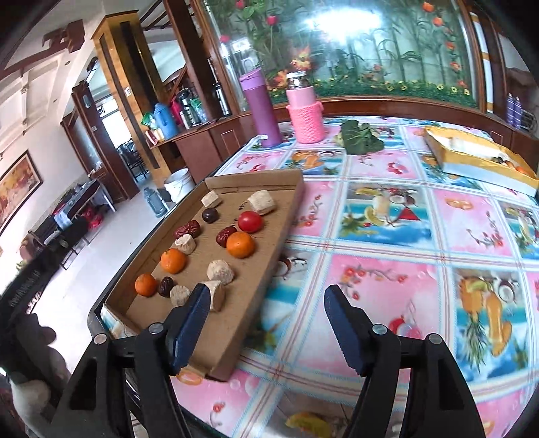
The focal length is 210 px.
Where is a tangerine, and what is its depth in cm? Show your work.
Position in the image: (240, 244)
Endpoints: (230, 235), (250, 255)
Size in the image = sqrt((250 - 230)**2 + (255 - 235)**2) = 28 px
Physical size ~ 3.4 cm
Depth = focal length * physical size / size in the image = 210 * 3.4 / 28 = 25.5 cm
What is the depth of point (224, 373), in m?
0.141
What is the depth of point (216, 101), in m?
1.425
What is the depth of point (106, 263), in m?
1.856
